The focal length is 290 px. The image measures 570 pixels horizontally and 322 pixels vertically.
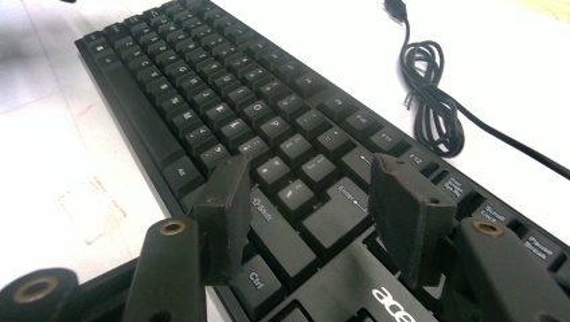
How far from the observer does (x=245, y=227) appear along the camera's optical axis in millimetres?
92

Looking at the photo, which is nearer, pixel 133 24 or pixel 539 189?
pixel 539 189

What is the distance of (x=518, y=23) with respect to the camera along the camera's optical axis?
0.27 metres

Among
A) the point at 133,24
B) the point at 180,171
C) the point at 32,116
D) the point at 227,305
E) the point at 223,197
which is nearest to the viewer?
the point at 223,197

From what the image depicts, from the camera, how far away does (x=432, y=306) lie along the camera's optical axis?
4.40 inches

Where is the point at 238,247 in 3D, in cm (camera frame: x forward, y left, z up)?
(8.4, 1.3, -2.5)

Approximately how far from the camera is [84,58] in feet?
0.79

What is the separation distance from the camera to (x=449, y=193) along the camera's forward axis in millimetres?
136

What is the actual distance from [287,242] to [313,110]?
0.08 meters

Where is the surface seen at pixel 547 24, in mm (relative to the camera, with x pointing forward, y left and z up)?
(266, -241, 124)

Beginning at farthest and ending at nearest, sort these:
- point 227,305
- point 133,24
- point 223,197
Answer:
1. point 133,24
2. point 227,305
3. point 223,197

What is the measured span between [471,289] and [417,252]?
14 mm

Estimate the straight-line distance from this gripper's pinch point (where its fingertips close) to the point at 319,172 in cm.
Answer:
3.7

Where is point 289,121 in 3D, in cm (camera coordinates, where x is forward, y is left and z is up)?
(17.6, -0.3, 2.4)

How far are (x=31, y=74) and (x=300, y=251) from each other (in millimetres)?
286

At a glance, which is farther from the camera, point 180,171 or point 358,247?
point 180,171

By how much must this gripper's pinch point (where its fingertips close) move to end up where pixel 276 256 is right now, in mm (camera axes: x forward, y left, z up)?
(13, 12, -35)

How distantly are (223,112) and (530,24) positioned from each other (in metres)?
0.29

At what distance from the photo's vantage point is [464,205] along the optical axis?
134 mm

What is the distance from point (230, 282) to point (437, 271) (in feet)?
0.17

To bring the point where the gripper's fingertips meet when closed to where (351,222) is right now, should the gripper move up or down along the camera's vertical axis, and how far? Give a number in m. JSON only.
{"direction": "down", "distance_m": 0.021}

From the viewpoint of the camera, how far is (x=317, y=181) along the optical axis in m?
0.14

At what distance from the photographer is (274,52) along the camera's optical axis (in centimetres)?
21.6

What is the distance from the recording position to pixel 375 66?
0.777 feet

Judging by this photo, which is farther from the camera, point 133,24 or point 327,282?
point 133,24

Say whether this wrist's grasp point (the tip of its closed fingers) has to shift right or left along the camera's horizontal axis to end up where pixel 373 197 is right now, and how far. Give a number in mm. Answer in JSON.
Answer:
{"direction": "right", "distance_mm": 21}

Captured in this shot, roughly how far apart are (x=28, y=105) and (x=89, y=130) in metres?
0.07
